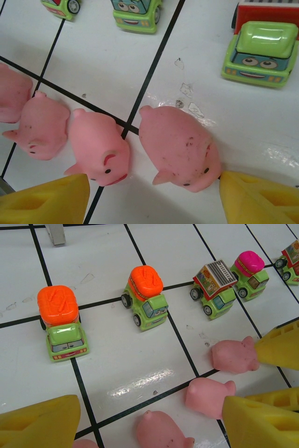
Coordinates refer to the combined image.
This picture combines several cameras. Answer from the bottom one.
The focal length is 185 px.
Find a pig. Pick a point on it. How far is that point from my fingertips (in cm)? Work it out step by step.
Where the fingertips would meet: at (151, 404), depth: about 9.4 cm
Pig: at (233, 357), depth: about 16.7 cm
Forward = object depth - fingertip depth = 16.7 - 9.4 = 7.3 cm
Right of the fingertips: about 7.6 cm
Down from the fingertips: about -1.6 cm
Straight-line distance = sqrt(forward^2 + right^2 + down^2) = sqrt(7.3^2 + 7.6^2 + (-1.6)^2) = 10.7 cm
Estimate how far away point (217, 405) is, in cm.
14.5
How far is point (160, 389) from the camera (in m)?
0.162
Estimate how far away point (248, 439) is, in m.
0.071
